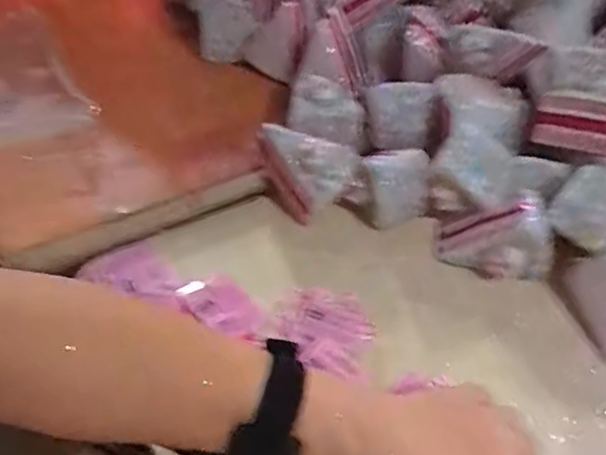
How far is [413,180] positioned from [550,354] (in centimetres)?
18.1

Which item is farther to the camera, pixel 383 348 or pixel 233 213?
pixel 233 213

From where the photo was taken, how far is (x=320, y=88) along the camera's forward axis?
1.838 ft

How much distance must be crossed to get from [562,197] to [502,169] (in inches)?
2.24

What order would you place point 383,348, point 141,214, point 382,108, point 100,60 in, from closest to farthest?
point 383,348, point 141,214, point 382,108, point 100,60

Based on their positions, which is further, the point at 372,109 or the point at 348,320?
the point at 372,109

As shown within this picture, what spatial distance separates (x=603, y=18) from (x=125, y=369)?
0.591m

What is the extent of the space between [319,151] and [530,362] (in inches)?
9.54

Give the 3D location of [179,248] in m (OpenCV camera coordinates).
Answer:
(-0.106, 0.018, 0.520)

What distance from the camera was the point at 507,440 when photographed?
0.355 m

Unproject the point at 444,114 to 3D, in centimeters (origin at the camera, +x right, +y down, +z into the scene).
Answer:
(12.9, -10.4, 55.3)

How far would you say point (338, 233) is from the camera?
541 millimetres

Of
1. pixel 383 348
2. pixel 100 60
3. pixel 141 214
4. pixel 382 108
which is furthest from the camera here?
pixel 100 60

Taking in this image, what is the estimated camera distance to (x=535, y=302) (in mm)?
504

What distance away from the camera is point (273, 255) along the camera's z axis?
523mm

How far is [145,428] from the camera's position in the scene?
0.308 metres

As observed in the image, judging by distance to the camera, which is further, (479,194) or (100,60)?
(100,60)

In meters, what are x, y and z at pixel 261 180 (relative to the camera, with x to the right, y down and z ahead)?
(-0.039, -0.043, 0.560)

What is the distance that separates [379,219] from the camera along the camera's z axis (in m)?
0.553

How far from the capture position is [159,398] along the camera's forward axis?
305 mm

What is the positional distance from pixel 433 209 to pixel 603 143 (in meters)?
0.153

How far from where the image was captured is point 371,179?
530 mm

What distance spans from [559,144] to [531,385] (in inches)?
8.52
